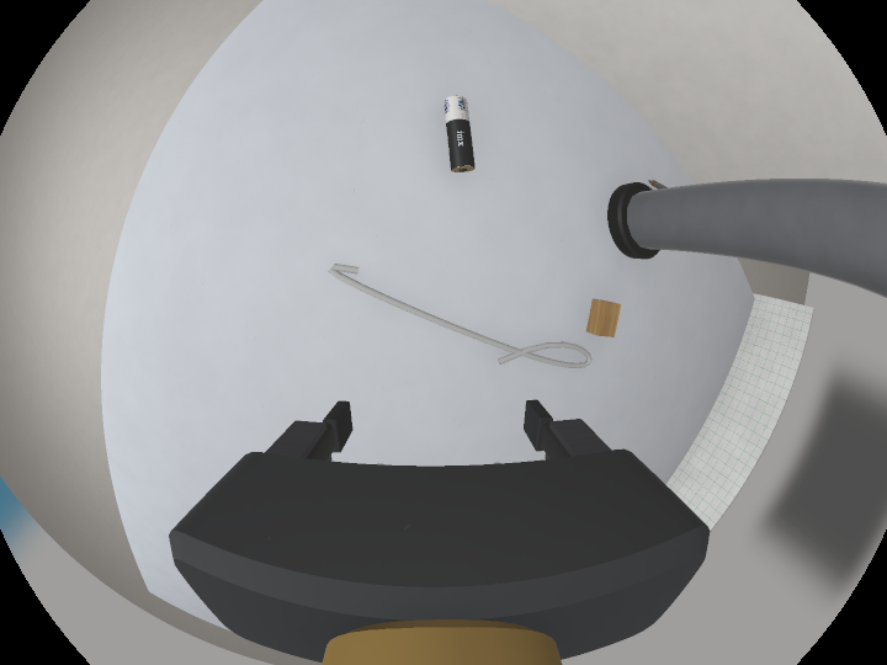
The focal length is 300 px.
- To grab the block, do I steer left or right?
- Right.
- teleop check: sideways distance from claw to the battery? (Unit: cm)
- 1.8 centimetres to the right.
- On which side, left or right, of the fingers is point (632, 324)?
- Right.
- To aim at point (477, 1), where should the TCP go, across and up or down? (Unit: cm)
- 4.3 centimetres to the right and 40.7 centimetres up.
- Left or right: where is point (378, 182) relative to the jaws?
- Left.
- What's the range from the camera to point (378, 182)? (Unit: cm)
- 23.1 centimetres.
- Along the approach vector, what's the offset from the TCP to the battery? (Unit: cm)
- 8.9 centimetres.
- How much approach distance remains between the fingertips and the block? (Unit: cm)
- 13.4 centimetres.
